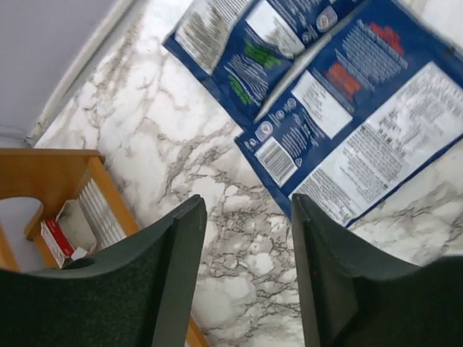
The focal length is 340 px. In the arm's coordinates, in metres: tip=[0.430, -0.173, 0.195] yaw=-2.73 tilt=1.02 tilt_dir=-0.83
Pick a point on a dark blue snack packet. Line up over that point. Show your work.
Dark blue snack packet: pixel (271, 2)
Going straight down, the gripper lands at: (342, 191)
Gap right in the image ≈ -0.044 m
Gap up in the image ≈ 0.160 m
Image right, in the arm's axes = (cos(yaw), sin(yaw)) = (cos(-2.73), sin(-2.73)) = (-0.916, -0.400)
Image up, in the arm's axes = (-sin(yaw), cos(yaw)) = (0.400, -0.916)
Move = gap right × image right + gap up × image up = -0.044 × (-0.916, -0.400) + 0.160 × (0.400, -0.916) = (0.104, -0.129) m
New position = tip + move = (0.430, -0.173) + (0.104, -0.129) = (0.534, -0.302) m
Distance to move = √(0.104² + (-0.129)²) = 0.166 m
Lined up to begin with (within 0.02 m)? 0.166 ≥ 0.02, so no
